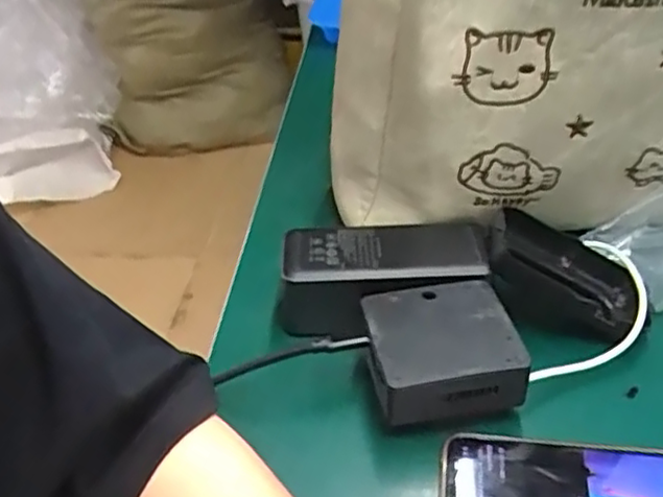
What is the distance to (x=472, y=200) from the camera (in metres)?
0.469

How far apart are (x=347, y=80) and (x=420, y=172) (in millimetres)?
82

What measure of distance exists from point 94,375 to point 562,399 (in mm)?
255

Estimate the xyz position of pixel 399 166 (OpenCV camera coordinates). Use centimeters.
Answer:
(4.5, -5.4, 46.2)

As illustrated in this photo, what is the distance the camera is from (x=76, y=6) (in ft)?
7.426

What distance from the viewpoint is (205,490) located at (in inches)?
10.66

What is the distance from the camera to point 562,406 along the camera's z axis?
0.393 meters

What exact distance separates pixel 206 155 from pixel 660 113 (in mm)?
1761

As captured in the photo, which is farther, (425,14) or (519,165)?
(519,165)

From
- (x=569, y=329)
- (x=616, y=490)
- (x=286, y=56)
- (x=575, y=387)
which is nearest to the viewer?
(x=616, y=490)

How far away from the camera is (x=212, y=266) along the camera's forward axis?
5.743 feet

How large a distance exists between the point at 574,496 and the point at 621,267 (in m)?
0.171

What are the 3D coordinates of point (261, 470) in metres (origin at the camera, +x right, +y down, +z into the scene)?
(-0.029, 0.093, 0.292)

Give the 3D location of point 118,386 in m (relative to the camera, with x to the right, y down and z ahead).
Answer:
(-0.084, 0.055, 0.276)

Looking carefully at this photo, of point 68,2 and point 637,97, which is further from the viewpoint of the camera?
point 68,2

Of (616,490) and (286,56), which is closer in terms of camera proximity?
(616,490)

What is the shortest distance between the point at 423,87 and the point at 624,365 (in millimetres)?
207

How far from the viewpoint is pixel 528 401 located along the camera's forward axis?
38.5 cm

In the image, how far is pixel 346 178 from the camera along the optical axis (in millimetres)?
521

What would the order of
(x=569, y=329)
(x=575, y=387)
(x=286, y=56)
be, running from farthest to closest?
(x=286, y=56) > (x=569, y=329) > (x=575, y=387)

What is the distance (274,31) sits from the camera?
86.28 inches

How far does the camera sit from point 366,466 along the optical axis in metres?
0.371

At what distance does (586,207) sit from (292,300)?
0.215 m
